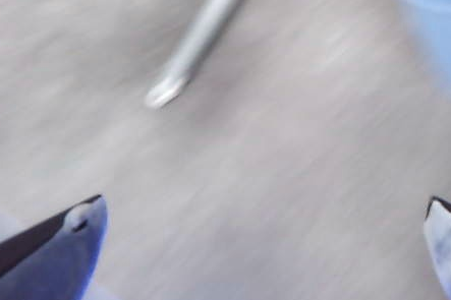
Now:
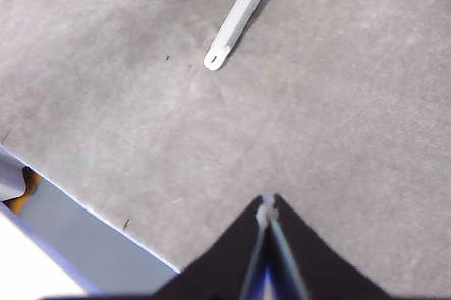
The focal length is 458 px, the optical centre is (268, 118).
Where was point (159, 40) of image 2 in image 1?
[101, 68]
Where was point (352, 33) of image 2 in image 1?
[308, 76]
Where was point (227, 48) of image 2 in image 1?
[172, 87]
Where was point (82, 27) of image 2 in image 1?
[19, 49]
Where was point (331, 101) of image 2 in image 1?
[282, 150]
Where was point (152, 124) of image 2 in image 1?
[87, 164]
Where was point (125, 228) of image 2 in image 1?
hidden
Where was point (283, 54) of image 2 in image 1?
[234, 94]
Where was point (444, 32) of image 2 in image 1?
[402, 83]
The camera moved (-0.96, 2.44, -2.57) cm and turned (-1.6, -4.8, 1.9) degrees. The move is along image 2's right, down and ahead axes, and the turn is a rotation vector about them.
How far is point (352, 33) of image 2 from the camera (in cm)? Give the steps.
Match in image 1: (308, 76)
Lens distortion: small
With the camera's turn undone = (308, 76) rotated by (1.6, 4.8, -1.9) degrees = (346, 61)
Shift in y = 61 − 33 = 28 px
Pixels from centre = 61 − 118 = -57 px
Depth = (focal length × move down − pixels from centre × move ahead) ÷ shift = (458 × 2.44 − (-57) × (-2.57)) ÷ 28 = (1117.52 − 146.49) ÷ 28 = 971.03 ÷ 28 = 34.7 cm
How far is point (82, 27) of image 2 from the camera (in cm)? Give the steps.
Match in image 1: (19, 49)
Lens distortion: small
With the camera's turn undone = (19, 49) rotated by (1.6, 4.8, -1.9) degrees = (63, 46)
Shift in x = 63 − 82 = -19 px
Pixels from centre = 63 − 268 = -205 px
Depth = (focal length × move right − pixels from centre × move ahead) ÷ shift = (458 × (-0.96) − (-205) × (-2.57)) ÷ (-19) = (-439.68 − 526.85) ÷ (-19) = -966.53 ÷ (-19) = 50.9 cm
